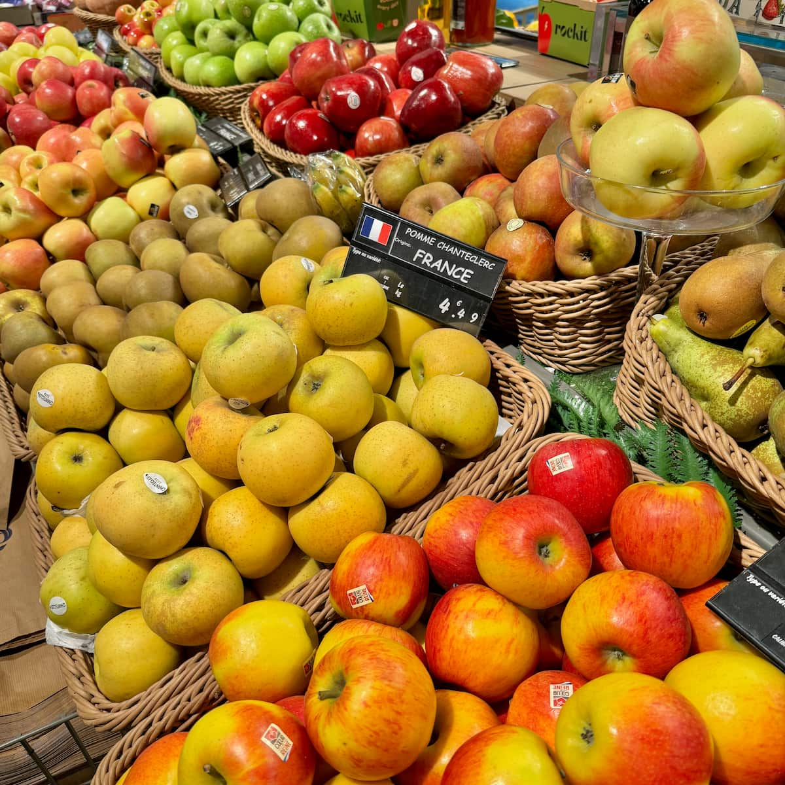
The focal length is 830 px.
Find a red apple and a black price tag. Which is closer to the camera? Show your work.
Red apple: at (624, 625), depth ≈ 50.1 cm
Black price tag: at (424, 268), depth ≈ 78.3 cm
Comparison: 50.1 < 78.3
Answer: red apple
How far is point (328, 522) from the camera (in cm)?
62.8
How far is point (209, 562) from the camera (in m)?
0.629
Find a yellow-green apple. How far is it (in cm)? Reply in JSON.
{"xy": [369, 707], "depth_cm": 46.3}
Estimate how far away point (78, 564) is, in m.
0.693
